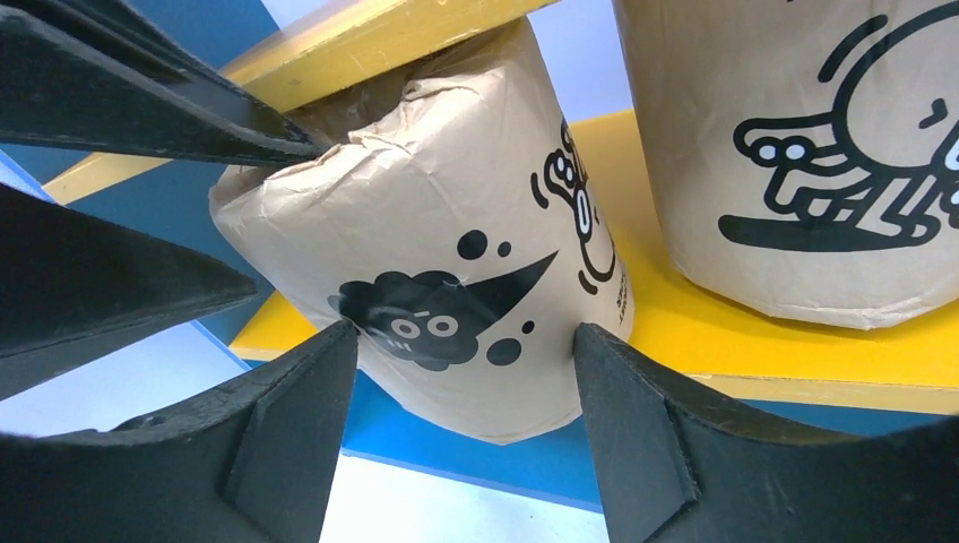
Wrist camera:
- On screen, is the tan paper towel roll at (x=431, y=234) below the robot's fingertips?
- no
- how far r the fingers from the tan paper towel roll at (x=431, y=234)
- 4.5 centimeters
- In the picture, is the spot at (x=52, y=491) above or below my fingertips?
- below
